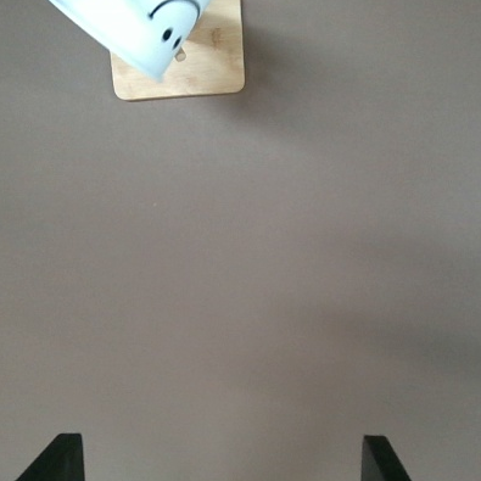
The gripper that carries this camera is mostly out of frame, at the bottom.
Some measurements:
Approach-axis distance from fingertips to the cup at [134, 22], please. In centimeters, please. 18.3
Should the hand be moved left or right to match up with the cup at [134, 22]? left
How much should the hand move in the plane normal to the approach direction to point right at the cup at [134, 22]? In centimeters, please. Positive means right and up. [-7.2, 22.8]
